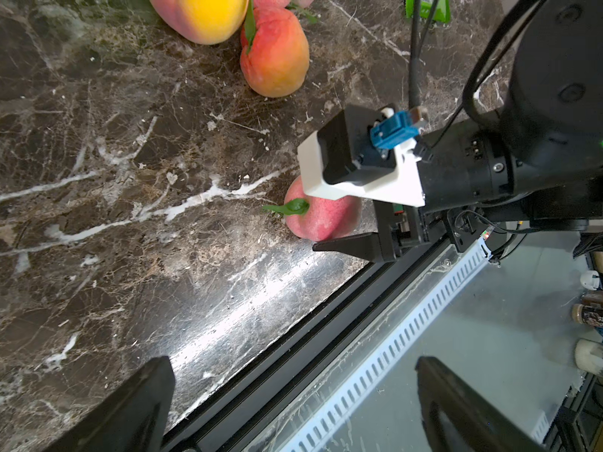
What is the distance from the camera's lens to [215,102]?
0.254 metres

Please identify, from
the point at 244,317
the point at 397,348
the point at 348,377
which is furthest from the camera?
the point at 397,348

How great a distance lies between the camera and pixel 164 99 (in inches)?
9.19

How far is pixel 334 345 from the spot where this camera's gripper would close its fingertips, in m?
0.236

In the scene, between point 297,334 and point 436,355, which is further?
point 436,355

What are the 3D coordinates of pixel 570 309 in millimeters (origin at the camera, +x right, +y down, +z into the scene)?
(593, 173, 581)

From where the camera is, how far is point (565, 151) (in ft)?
0.373

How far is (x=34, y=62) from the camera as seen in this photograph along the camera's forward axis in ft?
0.632

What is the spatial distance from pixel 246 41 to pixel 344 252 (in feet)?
0.662

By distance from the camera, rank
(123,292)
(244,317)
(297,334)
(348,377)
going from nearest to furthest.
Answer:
(123,292) < (244,317) < (297,334) < (348,377)

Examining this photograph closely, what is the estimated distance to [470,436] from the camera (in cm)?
6.9

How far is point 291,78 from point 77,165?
19.7 cm

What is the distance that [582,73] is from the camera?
9.8cm

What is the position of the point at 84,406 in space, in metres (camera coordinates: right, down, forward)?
(-0.179, 0.140, 0.203)

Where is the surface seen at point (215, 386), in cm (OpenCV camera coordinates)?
(-8.6, 14.9, 24.9)

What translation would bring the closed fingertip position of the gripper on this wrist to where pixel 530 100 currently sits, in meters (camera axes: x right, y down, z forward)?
(0.097, -0.098, 0.011)

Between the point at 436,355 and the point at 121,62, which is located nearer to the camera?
the point at 121,62

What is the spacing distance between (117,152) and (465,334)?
0.517 m

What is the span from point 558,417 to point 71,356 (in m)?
0.839

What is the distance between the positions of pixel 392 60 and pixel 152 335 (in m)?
0.432

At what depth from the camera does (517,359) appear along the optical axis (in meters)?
0.480

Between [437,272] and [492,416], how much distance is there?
0.357 m

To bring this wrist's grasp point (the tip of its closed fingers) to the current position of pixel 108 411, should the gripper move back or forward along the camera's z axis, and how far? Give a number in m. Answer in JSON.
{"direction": "back", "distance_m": 0.029}

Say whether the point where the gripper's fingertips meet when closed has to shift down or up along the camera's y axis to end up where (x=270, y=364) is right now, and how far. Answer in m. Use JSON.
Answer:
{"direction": "down", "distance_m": 0.091}

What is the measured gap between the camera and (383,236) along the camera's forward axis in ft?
0.628

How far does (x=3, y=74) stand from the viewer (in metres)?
0.184

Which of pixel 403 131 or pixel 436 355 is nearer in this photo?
pixel 403 131
